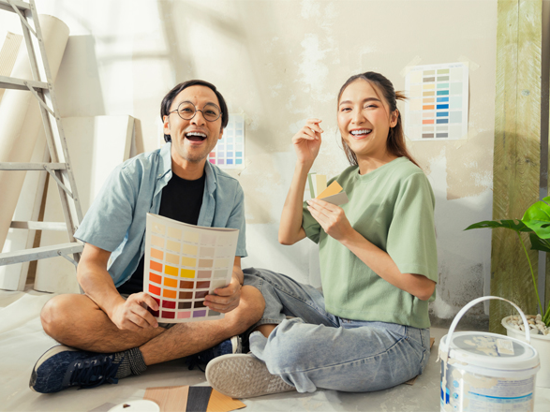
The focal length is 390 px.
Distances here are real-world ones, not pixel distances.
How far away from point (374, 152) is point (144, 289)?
92 cm

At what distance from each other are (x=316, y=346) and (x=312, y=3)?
1707mm

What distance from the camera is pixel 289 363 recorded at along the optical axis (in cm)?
115

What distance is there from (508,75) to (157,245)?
1.66 meters

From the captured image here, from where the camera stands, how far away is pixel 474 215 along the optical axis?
1835mm

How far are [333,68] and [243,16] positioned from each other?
1.95 ft

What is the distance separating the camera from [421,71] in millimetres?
1859

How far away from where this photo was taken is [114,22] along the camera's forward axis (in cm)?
235

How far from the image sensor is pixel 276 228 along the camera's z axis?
2143 millimetres

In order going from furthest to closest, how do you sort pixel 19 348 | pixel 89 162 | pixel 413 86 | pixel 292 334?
pixel 89 162 > pixel 413 86 > pixel 19 348 > pixel 292 334

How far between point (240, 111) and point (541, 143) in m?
1.45

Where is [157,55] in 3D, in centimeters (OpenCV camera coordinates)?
(-69, -88, 228)

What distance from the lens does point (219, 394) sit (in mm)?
1236

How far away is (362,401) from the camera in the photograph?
1.22 meters

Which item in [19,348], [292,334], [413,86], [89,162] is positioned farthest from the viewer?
[89,162]

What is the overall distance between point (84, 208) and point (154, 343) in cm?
131

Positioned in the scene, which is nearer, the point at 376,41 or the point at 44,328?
the point at 44,328

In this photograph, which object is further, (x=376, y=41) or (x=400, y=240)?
(x=376, y=41)

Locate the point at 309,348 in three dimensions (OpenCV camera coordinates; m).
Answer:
(0.10, 0.42, 1.16)

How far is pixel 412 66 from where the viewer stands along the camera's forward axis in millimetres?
1871

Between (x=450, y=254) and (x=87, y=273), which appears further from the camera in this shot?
(x=450, y=254)

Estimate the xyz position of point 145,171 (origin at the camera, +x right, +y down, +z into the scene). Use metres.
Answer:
(-0.48, -0.13, 1.43)

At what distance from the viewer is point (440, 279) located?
6.23 feet
